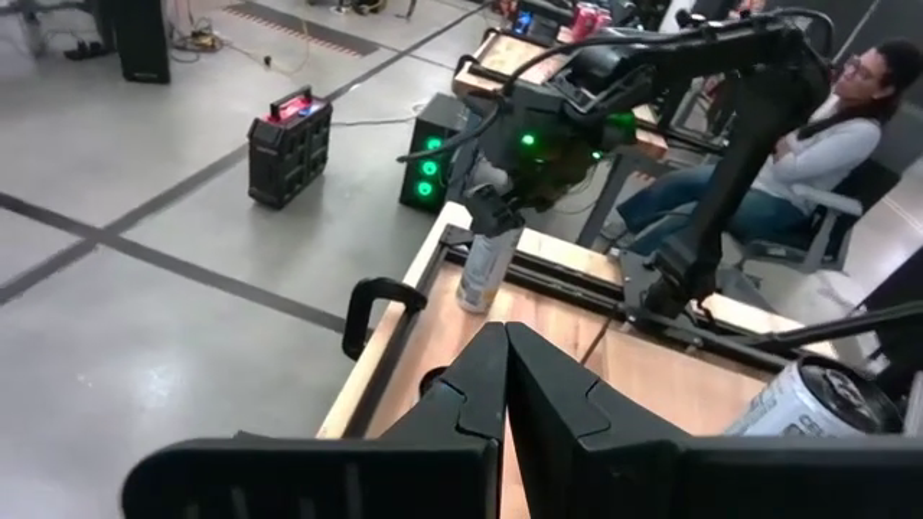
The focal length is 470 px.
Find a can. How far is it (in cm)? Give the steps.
Position in the image: (492, 253)
Opposite edges: (467, 258), (505, 273)
Apparent size = sqrt((505 - 467)**2 + (273 - 258)**2) = 41 px
Real size ~ 5.5 cm
Distance = focal length * real size / apparent size = 470 * 5.5 / 41 = 63.0 cm
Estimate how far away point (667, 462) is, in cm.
3.8
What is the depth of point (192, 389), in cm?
136.9
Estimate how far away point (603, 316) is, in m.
0.753
